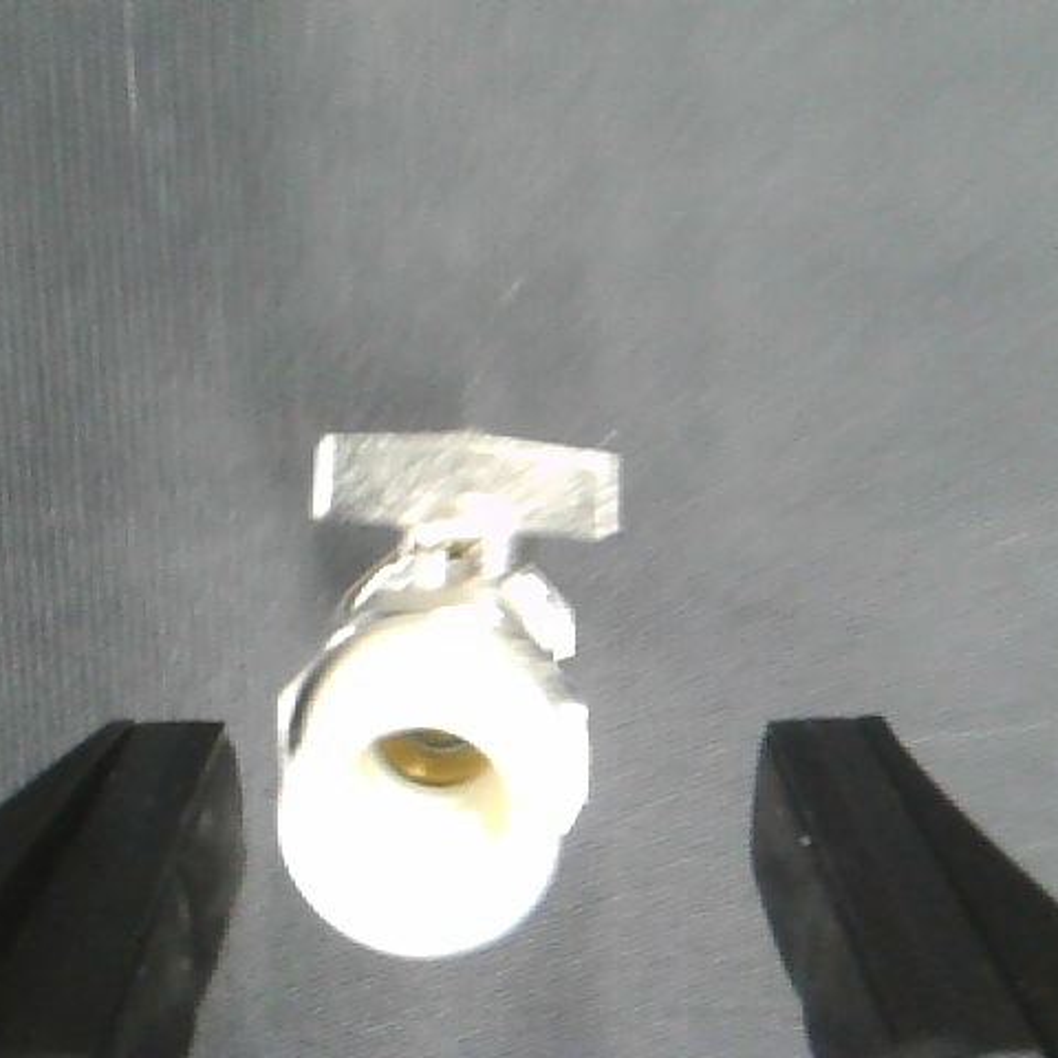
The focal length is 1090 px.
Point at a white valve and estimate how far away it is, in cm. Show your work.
Position in the image: (435, 739)
Edge pixels: (410, 954), (467, 433)
Size in the image = sqrt((467 - 410)**2 + (954 - 433)**2) = 524 px
True size ~ 7.7 cm
Depth = focal length * true size / size in the image = 1090 * 7.7 / 524 = 16.0 cm
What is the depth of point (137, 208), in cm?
21.6
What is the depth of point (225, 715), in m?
0.229
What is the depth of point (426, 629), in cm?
14.6
